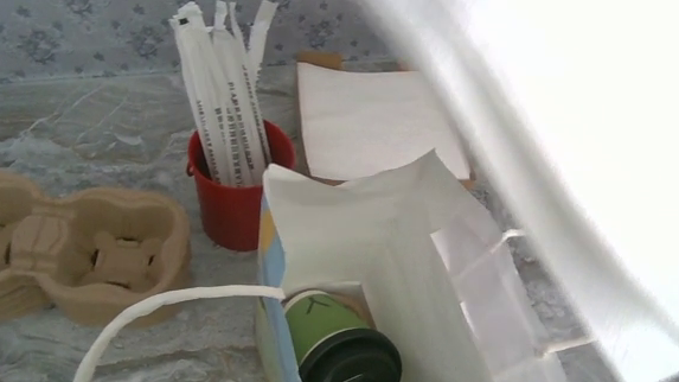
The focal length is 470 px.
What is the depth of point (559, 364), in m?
0.239
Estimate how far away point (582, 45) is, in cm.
11.3
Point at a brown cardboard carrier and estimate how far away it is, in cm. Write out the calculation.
Location: (91, 252)
Endpoints: (86, 324), (94, 189)
Apparent size = √((94 - 86)² + (324 - 189)²) = 135 px
Actual size ≈ 11.4 cm
Distance = focal length × actual size / apparent size = 470 × 11.4 / 135 = 39.7 cm
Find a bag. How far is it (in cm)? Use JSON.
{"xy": [402, 234], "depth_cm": 35.4}
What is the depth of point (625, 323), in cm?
13.0
